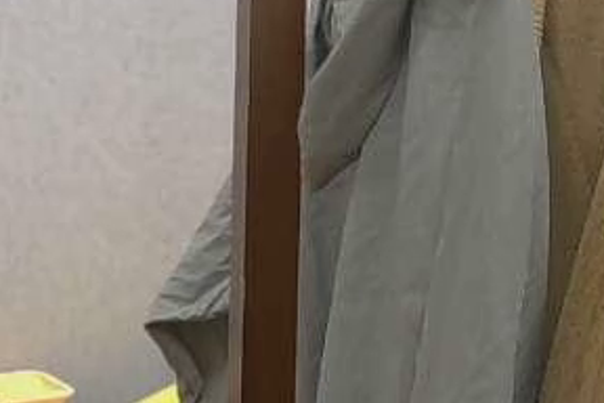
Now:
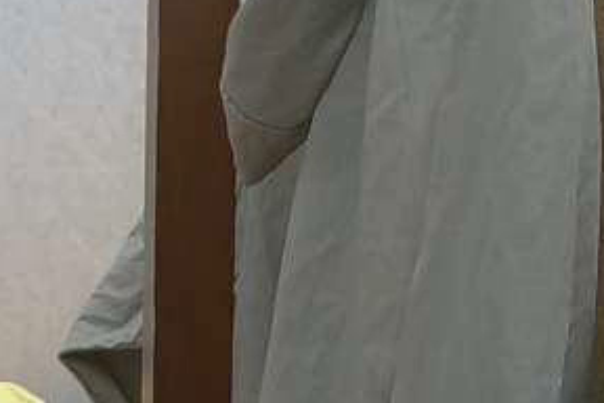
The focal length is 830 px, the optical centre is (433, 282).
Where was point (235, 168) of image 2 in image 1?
[302, 176]
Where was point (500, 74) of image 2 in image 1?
[487, 133]
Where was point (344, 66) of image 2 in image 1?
[384, 114]
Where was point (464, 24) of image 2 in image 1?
[466, 100]
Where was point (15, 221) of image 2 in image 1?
[43, 221]
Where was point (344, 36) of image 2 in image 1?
[385, 95]
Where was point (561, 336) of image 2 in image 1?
[521, 282]
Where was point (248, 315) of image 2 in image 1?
[310, 286]
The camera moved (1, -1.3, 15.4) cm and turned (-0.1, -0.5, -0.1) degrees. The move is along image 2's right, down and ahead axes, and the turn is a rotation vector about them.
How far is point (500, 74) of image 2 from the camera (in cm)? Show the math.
Match in image 1: (487, 133)
Lens distortion: small
Without the rotation = (487, 133) rotated by (0.1, 0.5, 0.1) degrees = (495, 132)
Shift in y = 132 - 74 = 58 px
Pixels from centre = 132 - 282 = -150 px
Depth = (focal length × move down - pixels from centre × move ahead) / shift = (830 × (-1.3) - (-150) × 15.4) / 58 = (-1079 - (-2310)) / 58 = 1231 / 58 = 21.2 cm
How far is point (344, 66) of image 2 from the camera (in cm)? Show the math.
Match in image 1: (384, 114)
Lens distortion: small
Without the rotation = (384, 114) rotated by (0.1, 0.5, 0.1) degrees = (392, 112)
Shift in x = 392 - 344 = 48 px
Pixels from centre = 392 - 433 = -41 px
Depth = (focal length × move right - pixels from centre × move ahead) / shift = (830 × 1 - (-41) × 15.4) / 48 = (830 - (-631.4)) / 48 = 1461.4 / 48 = 30.4 cm
